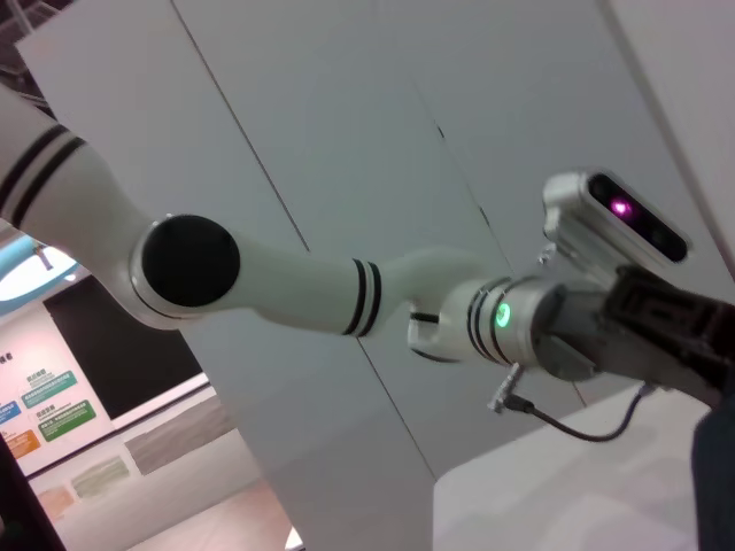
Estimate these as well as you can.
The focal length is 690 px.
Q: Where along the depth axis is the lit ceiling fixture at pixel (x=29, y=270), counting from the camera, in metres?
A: About 3.485 m
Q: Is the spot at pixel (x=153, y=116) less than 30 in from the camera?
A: No
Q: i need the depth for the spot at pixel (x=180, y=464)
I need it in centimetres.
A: About 338.6 cm
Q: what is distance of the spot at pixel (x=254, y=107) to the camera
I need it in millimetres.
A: About 1419 mm
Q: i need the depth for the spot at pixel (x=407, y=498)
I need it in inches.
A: About 59.7 in
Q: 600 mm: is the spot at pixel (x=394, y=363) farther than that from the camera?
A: Yes
